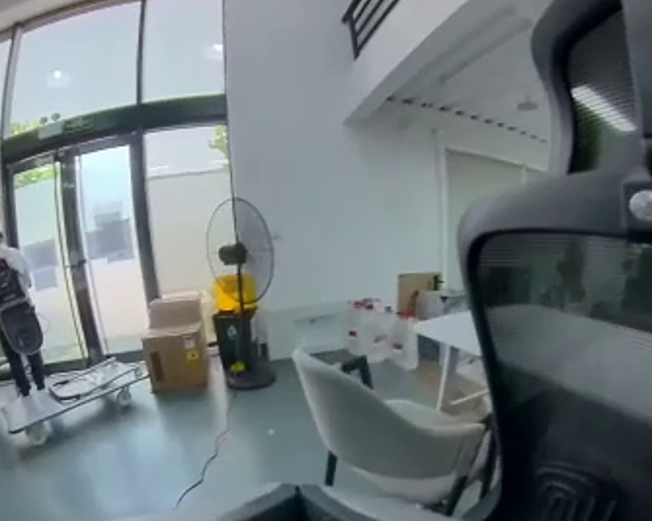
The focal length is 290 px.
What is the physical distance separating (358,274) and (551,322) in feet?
9.83

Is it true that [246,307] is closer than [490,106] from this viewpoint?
Yes

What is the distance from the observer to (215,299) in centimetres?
282.3

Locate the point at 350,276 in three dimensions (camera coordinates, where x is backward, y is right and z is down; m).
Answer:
(-3.208, 0.264, 0.162)

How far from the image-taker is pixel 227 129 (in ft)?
9.61

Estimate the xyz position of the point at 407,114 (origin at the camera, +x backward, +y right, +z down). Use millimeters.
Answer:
(-3498, 957, -1764)

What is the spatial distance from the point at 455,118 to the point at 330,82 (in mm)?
1688

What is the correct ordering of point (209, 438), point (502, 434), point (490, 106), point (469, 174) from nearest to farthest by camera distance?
point (502, 434)
point (209, 438)
point (490, 106)
point (469, 174)

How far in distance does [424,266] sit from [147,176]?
3266 mm

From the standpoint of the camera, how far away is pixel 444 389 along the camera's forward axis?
88.8 centimetres

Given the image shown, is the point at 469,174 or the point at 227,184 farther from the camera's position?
the point at 469,174

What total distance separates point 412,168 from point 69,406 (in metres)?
4.00

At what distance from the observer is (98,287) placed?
2659 millimetres

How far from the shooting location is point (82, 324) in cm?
254.3

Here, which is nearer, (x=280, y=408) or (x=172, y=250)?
(x=280, y=408)

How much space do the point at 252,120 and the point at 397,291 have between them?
95.04 inches

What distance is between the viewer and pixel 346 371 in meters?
0.93

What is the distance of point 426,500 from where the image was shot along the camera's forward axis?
0.54 m

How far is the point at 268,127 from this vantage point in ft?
9.89

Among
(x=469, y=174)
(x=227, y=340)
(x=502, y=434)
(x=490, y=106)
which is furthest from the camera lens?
(x=469, y=174)

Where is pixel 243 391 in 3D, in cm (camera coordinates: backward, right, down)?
(-207.4, -64.8, 100.0)

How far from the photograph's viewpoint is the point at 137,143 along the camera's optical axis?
111.32 inches

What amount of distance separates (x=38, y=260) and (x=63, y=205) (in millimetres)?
657
